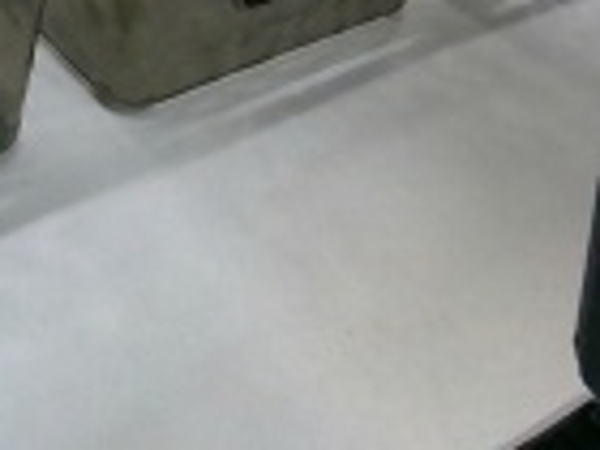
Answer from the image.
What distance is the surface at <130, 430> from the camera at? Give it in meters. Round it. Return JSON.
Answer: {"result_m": 0.21}
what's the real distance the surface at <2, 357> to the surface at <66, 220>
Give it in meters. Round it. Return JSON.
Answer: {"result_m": 0.05}
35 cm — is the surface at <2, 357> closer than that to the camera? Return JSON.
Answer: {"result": true}
